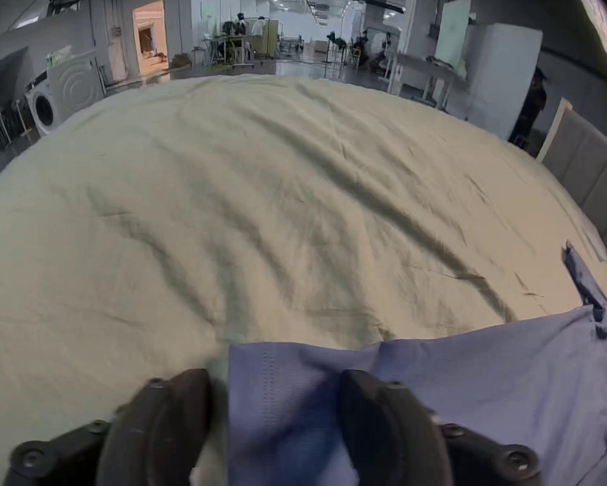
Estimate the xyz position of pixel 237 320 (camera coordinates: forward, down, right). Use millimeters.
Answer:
(106, 37, -31)

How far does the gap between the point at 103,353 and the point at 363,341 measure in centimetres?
13.4

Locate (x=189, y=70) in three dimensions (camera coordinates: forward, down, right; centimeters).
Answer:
(403.5, -400.7, -238.7)

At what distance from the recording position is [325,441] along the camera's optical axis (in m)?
0.094

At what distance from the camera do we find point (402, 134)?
32.4cm

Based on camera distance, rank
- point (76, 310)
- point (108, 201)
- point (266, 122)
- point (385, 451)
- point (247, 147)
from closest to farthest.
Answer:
point (385, 451), point (76, 310), point (108, 201), point (247, 147), point (266, 122)

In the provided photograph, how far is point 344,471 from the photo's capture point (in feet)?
0.275

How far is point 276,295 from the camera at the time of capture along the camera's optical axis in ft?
0.386

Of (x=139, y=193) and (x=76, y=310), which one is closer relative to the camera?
(x=76, y=310)

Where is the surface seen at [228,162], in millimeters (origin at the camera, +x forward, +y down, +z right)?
(200, -74, -66)

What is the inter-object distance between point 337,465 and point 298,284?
0.103 meters

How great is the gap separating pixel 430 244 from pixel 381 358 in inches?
3.50

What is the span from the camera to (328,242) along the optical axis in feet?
0.482

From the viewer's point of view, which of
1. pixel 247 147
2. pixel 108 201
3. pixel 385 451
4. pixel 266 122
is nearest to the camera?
pixel 385 451

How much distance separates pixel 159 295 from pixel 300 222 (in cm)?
9.7

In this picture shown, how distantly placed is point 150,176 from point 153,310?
13.9 cm

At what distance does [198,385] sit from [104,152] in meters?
0.311

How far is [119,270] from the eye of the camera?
11.4 cm

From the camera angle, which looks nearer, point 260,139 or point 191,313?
point 191,313

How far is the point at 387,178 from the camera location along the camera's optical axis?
0.214 m

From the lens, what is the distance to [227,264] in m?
0.126

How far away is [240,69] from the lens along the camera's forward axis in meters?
3.879

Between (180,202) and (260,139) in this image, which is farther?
(260,139)
